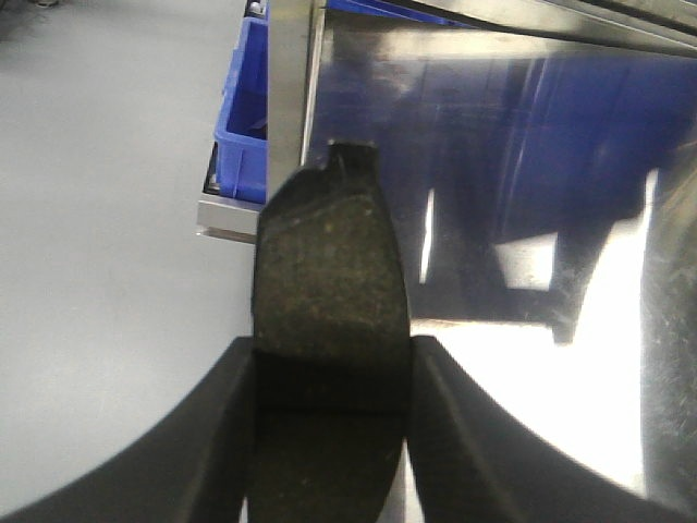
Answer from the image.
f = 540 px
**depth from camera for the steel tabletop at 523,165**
It's about 48.1 cm away.

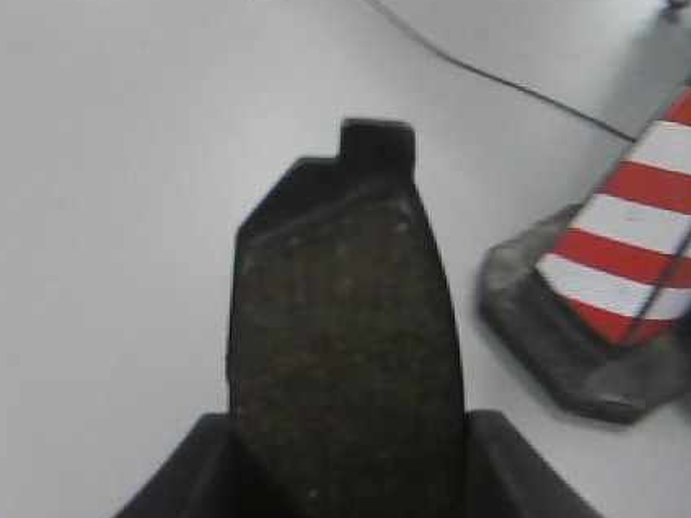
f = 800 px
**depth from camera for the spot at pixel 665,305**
It's about 120.5 cm away.

